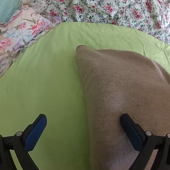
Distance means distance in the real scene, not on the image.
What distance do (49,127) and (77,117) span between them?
56 mm

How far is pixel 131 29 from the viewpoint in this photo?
34.3 cm

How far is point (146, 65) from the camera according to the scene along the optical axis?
0.163 meters

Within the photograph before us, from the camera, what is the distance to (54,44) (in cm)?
27.5

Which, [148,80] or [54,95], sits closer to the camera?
[148,80]

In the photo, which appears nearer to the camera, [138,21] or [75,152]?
[75,152]

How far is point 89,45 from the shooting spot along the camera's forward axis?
27.3cm

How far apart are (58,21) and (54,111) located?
455 millimetres

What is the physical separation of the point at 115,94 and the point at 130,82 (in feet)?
0.117

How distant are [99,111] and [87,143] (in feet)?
0.219

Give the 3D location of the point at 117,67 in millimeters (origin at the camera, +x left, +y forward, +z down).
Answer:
(-58, 153, -33)

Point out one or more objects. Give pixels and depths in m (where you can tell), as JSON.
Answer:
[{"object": "floral quilt", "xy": [114, 7]}, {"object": "floral pillow", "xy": [6, 42]}, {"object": "beige knitted garment", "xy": [125, 95], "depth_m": 0.115}, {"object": "green sheet", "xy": [41, 81], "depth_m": 0.200}]

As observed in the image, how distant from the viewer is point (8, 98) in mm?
171

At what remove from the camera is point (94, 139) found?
9.5cm

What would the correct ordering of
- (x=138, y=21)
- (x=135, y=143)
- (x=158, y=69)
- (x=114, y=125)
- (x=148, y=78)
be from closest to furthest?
(x=135, y=143) < (x=114, y=125) < (x=148, y=78) < (x=158, y=69) < (x=138, y=21)

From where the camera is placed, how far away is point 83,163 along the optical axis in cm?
10.4

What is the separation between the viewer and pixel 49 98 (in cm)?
17.5

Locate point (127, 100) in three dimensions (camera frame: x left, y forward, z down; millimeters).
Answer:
(-60, 112, 21)
